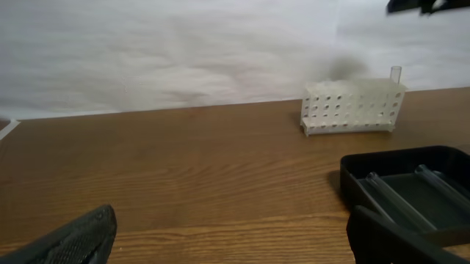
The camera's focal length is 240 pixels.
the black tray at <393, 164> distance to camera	35.3 cm.
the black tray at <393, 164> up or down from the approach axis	Down.
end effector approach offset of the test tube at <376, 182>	21.8 cm.
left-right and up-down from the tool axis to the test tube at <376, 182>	Right: 21.1 cm; down: 14.8 cm.
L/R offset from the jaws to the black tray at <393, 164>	Right: 23.8 cm.
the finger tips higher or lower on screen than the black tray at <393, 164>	Lower.
